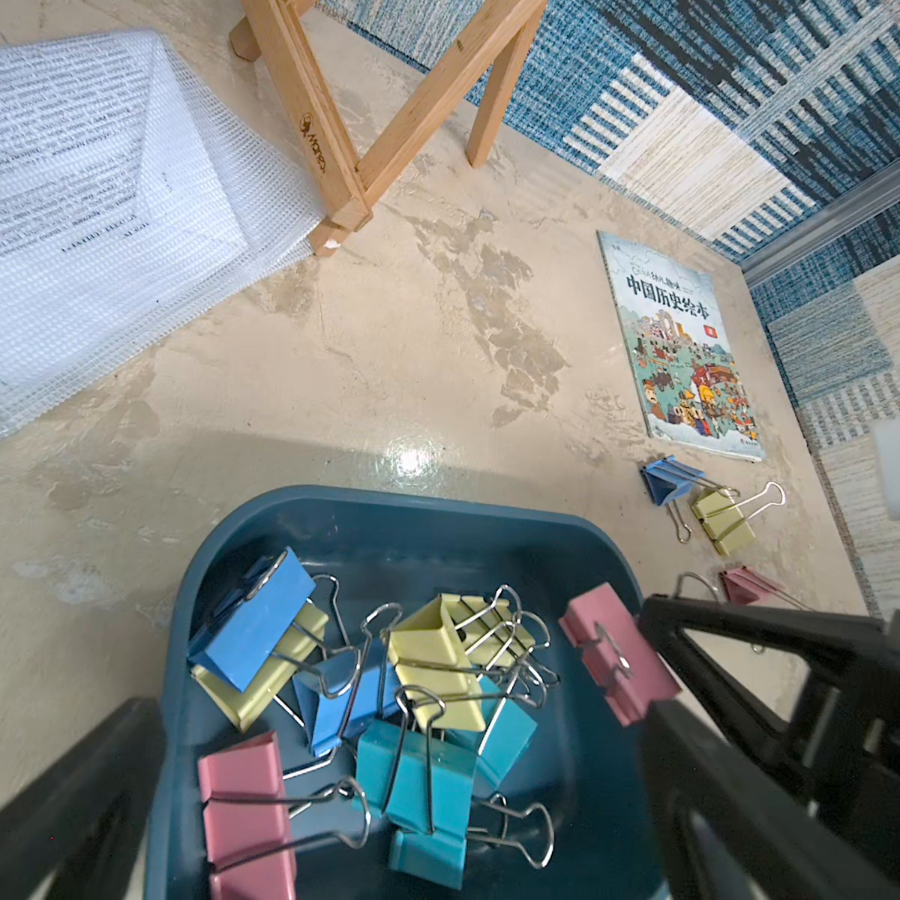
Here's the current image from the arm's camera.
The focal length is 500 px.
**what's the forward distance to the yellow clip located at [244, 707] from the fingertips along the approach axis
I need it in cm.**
6.6 centimetres

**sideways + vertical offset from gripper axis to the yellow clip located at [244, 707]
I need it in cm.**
left 6.3 centimetres and down 8.5 centimetres

